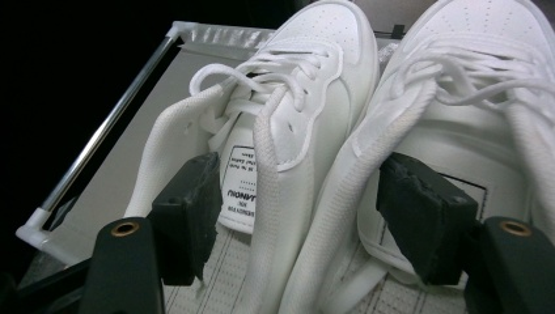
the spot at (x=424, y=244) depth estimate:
73 mm
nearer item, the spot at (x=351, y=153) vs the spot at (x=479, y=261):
the spot at (x=479, y=261)
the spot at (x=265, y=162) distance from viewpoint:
103 mm
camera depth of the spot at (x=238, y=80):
152 mm
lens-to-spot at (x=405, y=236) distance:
82 mm
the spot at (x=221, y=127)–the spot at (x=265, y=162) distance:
77 mm
